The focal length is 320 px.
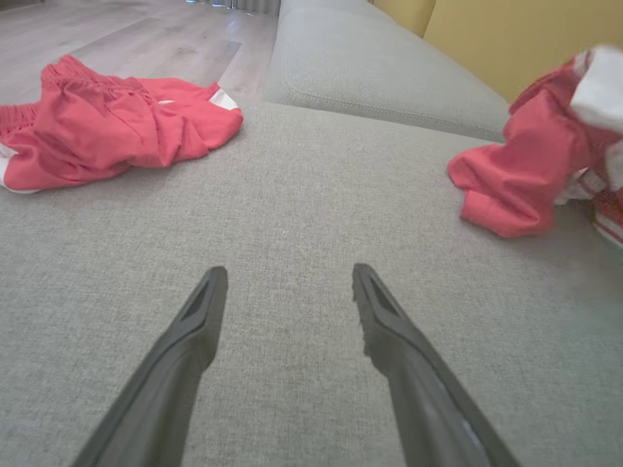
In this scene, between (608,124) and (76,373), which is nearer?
(76,373)

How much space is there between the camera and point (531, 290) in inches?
8.45

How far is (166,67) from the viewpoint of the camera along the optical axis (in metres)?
1.50

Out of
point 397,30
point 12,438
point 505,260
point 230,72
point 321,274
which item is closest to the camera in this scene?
point 12,438

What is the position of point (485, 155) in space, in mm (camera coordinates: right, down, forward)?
(144, -64, 275)

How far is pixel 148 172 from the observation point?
0.764 feet

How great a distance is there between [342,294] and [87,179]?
0.617ft

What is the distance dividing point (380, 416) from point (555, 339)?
12.3 centimetres

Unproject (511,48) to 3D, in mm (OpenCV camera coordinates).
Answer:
(523, -485, 866)

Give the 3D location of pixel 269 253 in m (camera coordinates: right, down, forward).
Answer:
(-0.026, 0.012, 0.194)

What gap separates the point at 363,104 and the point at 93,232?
51.5 cm

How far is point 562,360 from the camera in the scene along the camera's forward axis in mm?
182

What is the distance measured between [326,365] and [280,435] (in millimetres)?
38

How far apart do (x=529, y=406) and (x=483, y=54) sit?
110.8 cm

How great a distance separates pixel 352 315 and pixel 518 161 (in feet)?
0.58

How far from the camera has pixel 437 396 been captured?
2.51 inches

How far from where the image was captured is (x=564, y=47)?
70.0cm

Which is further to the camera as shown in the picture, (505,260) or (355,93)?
(355,93)

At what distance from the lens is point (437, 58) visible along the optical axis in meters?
0.88

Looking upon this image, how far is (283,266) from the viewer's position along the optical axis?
0.19 meters

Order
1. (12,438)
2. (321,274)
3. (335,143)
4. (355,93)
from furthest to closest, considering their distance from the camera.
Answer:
(355,93), (335,143), (321,274), (12,438)

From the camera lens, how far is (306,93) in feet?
1.89

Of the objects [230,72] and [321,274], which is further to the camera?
[230,72]
